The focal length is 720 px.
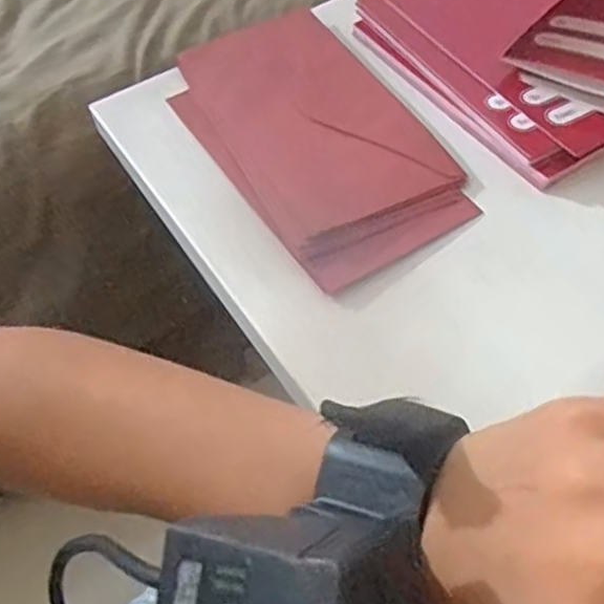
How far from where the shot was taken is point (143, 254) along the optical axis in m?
0.653

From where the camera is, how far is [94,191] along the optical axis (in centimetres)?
63.2

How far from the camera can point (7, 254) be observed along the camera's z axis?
0.625 m

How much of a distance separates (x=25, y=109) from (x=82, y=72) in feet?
0.194

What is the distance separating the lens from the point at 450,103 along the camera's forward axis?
0.378 meters

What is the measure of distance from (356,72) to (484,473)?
277 mm

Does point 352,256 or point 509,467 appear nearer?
point 509,467

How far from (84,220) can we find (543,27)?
16.51 inches

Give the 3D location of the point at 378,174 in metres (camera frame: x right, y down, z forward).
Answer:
(0.041, -0.069, 0.382)

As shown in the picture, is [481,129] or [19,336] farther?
[481,129]

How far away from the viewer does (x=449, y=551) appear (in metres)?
0.181

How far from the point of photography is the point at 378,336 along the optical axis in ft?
1.080

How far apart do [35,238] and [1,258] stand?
3.0 centimetres

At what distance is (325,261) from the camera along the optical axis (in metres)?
0.338

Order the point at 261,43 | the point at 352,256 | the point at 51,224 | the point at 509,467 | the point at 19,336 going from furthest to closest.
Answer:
the point at 51,224 > the point at 261,43 > the point at 352,256 > the point at 19,336 > the point at 509,467

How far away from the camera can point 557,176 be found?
355mm

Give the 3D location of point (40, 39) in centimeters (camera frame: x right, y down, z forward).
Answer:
(-24.8, -25.1, 68.1)

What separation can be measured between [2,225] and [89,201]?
0.071 m

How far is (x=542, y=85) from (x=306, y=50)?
0.136 meters

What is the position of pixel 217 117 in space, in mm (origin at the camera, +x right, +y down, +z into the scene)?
(-48, -106, 408)

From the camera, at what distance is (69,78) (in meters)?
0.638

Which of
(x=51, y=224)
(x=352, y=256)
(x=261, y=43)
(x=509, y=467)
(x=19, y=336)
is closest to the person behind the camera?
(x=509, y=467)
